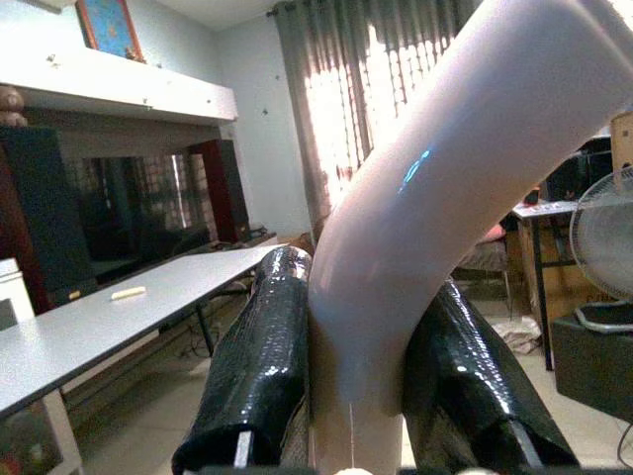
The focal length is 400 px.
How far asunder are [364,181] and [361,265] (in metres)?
0.014

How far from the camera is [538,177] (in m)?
0.065

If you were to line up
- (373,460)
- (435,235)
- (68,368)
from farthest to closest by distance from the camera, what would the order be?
(68,368)
(373,460)
(435,235)

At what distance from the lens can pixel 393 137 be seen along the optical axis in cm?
6.4

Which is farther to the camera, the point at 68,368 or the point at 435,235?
the point at 68,368

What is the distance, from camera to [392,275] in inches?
2.42

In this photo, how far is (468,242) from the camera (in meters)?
0.063

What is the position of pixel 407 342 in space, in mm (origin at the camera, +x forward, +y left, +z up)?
(69, -16, -19)

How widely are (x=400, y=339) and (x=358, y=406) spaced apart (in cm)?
1.5

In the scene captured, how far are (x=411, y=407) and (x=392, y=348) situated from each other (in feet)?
0.038

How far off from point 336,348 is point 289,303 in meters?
0.011

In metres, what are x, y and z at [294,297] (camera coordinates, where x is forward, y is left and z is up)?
(0.073, 0.004, -0.012)

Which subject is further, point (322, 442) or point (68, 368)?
point (68, 368)

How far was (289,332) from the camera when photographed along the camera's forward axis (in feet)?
0.206

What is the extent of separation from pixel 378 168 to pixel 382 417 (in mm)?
46

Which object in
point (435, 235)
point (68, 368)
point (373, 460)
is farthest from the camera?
point (68, 368)

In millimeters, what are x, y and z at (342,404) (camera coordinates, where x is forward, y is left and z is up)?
(72, -5, -31)

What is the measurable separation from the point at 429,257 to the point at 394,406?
3.2cm

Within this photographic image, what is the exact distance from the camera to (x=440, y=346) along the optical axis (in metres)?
0.061

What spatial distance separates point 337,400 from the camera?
0.072 metres

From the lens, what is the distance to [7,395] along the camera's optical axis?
0.799 metres

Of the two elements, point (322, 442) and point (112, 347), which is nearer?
point (322, 442)

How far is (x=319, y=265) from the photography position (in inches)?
2.67
